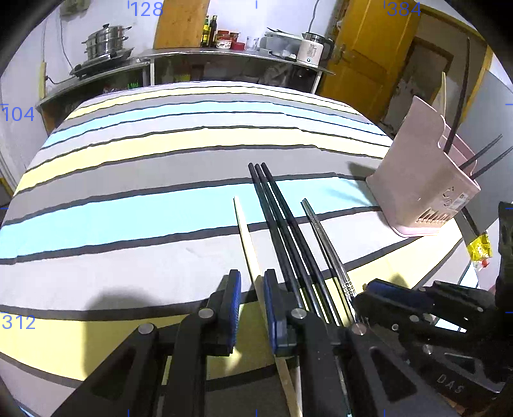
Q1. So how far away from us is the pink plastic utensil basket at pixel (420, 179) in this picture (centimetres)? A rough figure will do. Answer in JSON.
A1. {"answer_cm": 15}

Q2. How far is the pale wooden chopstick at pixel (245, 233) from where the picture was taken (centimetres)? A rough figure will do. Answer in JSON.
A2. {"answer_cm": 15}

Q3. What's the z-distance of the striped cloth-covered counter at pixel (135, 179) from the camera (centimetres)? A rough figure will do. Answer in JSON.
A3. {"answer_cm": 16}

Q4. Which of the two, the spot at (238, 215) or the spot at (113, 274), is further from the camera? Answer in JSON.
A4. {"answer": "spot at (238, 215)"}

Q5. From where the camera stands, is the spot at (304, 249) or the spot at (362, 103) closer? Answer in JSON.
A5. {"answer": "spot at (304, 249)"}

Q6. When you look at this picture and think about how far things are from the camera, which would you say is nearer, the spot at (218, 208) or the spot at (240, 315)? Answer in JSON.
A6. {"answer": "spot at (240, 315)"}

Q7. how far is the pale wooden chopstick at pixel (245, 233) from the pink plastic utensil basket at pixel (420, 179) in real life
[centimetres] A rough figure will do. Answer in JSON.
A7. {"answer_cm": 19}

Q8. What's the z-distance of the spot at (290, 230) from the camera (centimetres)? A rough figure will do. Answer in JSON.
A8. {"answer_cm": 16}

